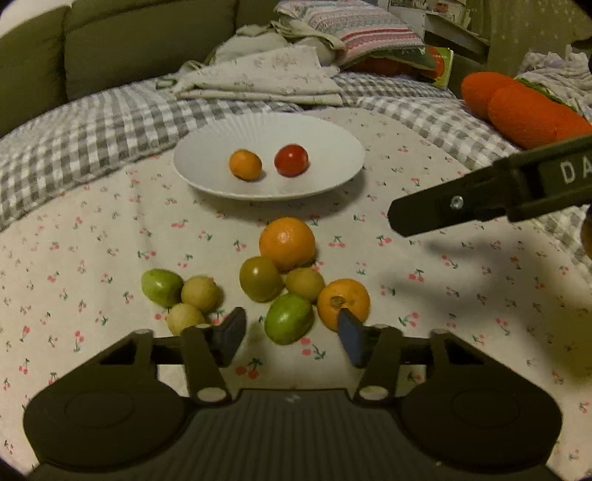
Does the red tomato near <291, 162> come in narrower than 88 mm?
Yes

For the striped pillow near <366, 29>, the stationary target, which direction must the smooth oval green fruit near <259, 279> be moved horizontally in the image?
Right

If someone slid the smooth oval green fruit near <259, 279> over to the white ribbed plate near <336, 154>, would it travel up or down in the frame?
Up

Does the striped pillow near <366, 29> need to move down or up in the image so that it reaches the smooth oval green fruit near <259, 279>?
Down

